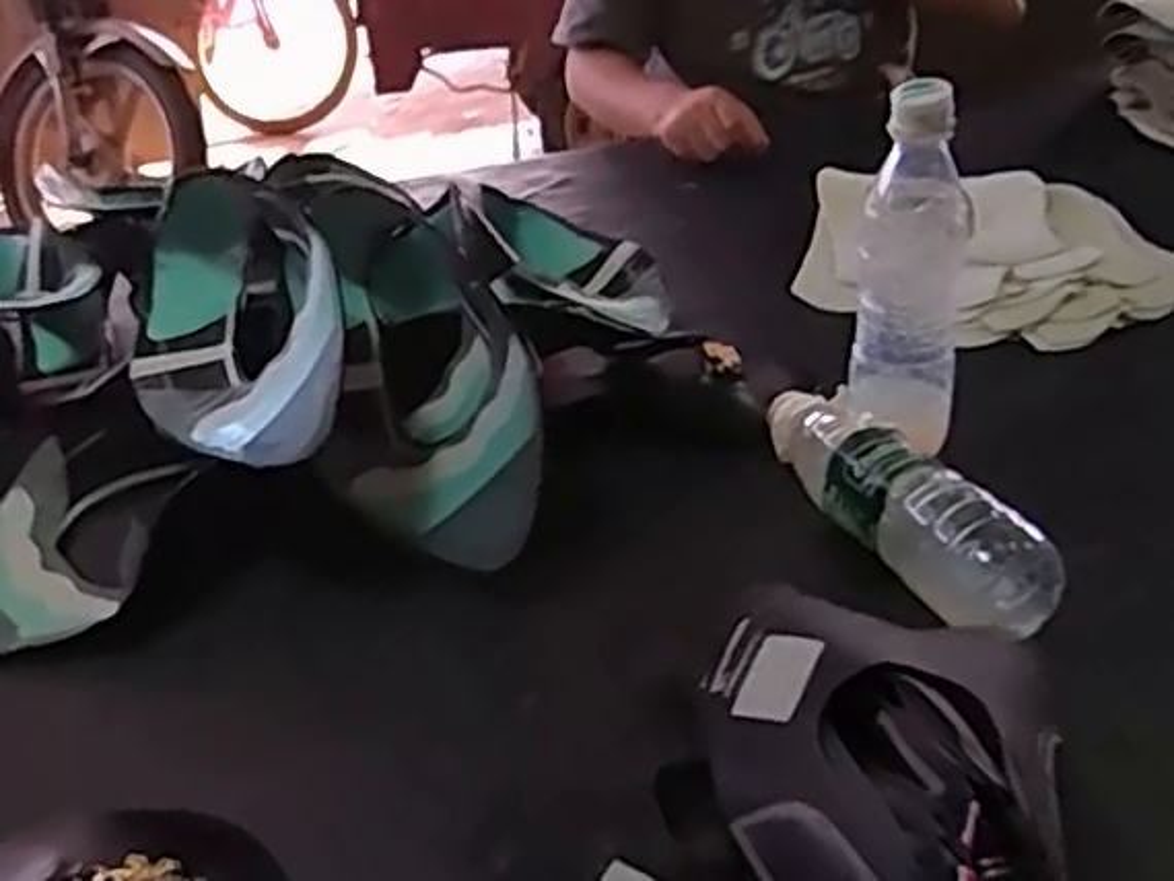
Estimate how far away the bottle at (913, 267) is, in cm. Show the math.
Edge pixels: (947, 80), (908, 444)
Actual span ≈ 22.5 cm
Span in the image = √((947 − 908)² + (444 − 80)²) = 366 px
Focal length ≈ 1180 px
Distance = focal length × actual span / span in the image = 1180 × 22.5 / 366 = 72.5 cm
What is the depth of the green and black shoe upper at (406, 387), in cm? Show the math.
Edge pixels: (382, 179), (451, 563)
Actual span ≈ 23.2 cm
Span in the image = √((451 − 382)² + (563 − 179)²) = 390 px
Distance = focal length × actual span / span in the image = 1180 × 23.2 / 390 = 70.2 cm
